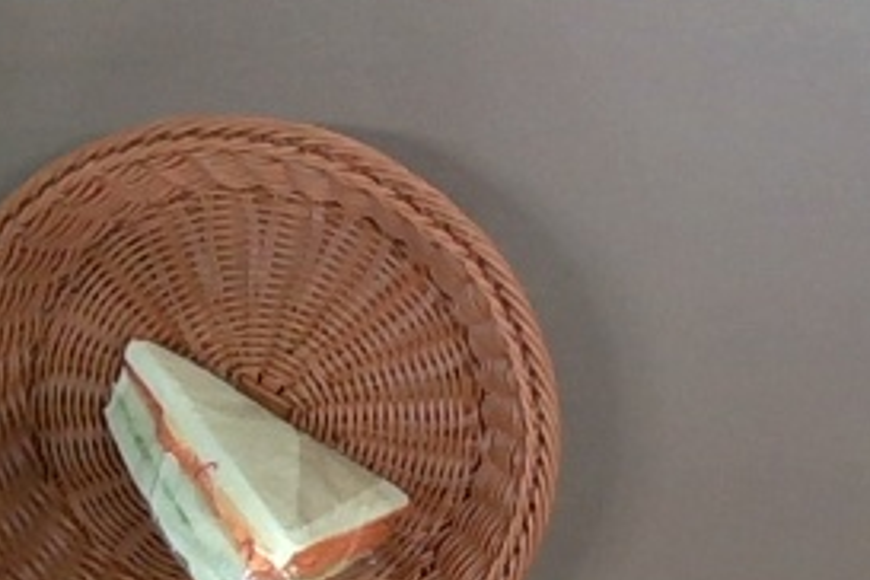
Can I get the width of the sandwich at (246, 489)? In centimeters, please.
7.8cm
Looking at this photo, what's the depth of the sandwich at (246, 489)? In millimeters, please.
519mm
